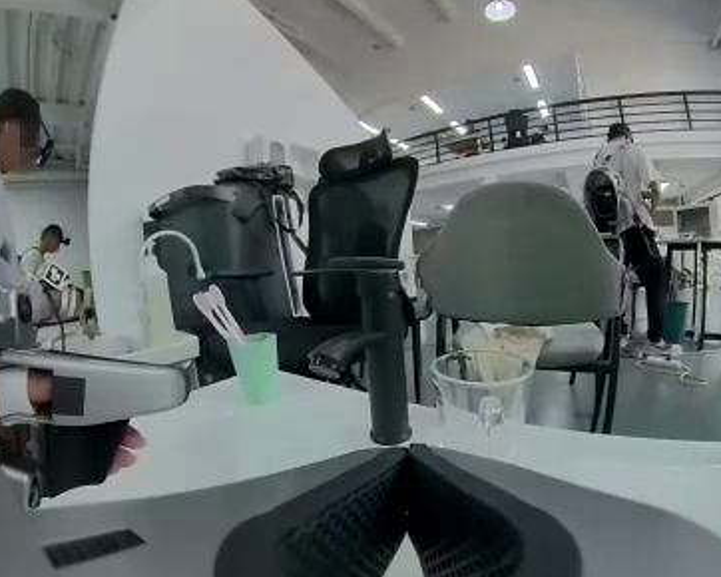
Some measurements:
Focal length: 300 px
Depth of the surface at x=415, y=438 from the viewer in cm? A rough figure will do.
About 29 centimeters.
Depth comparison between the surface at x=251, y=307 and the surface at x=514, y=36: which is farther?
Farther: the surface at x=514, y=36
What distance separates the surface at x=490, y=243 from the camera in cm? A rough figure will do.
Close to 54 centimeters.
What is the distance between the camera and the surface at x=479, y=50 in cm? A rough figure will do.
About 443 centimeters from the camera.
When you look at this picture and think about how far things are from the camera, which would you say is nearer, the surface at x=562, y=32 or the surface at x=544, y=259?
The surface at x=544, y=259 is closest.
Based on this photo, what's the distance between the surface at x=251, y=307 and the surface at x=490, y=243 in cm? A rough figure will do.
They're about 92 centimeters apart.
